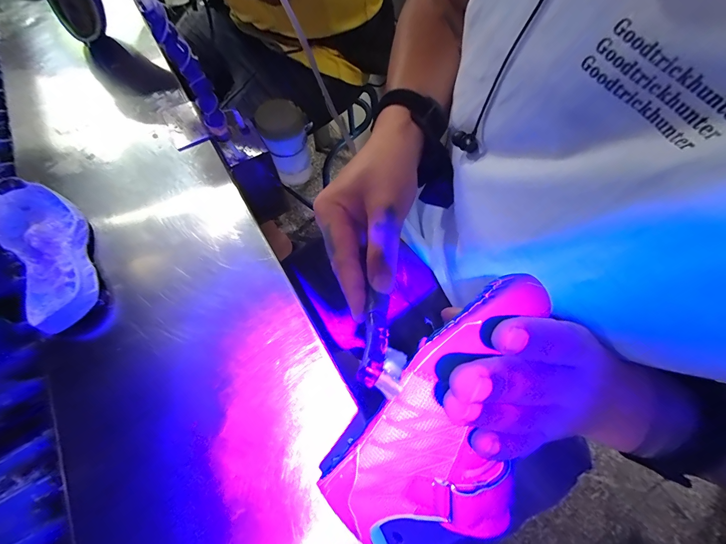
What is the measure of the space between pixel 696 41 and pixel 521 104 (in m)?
0.076

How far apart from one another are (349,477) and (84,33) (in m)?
0.723

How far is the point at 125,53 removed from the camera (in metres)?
0.545

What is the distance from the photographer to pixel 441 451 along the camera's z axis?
17.1 cm

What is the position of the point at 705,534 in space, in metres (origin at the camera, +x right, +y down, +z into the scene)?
(0.857, 0.658, 0.787)

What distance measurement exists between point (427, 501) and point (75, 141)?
59.5cm

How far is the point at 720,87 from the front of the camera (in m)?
0.132

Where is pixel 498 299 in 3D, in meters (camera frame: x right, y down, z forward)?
(0.067, 0.014, 0.156)

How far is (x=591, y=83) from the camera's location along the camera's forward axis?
16.1 centimetres

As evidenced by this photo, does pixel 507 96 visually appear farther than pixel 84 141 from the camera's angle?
No

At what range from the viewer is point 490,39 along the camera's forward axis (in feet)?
0.691

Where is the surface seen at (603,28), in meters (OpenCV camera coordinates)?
(0.116, -0.117, 0.151)

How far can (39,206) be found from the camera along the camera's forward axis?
1.184ft

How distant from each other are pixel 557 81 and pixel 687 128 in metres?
0.064

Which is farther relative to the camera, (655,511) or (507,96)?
(655,511)

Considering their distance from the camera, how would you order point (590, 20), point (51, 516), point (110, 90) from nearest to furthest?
point (590, 20) → point (51, 516) → point (110, 90)

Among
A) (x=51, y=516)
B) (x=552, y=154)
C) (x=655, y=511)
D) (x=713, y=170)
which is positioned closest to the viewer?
(x=713, y=170)

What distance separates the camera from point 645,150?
0.152m

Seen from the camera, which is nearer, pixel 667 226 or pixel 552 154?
pixel 667 226

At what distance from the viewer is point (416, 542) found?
20.1cm

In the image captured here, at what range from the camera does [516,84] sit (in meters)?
0.196

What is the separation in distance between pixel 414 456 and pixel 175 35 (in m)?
0.458

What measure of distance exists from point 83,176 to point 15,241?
113 millimetres
